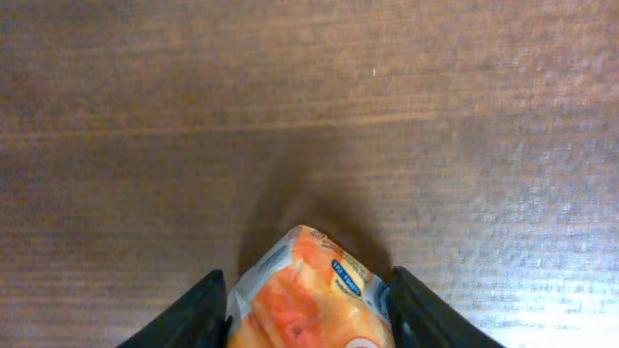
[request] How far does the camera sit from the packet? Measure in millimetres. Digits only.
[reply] 75
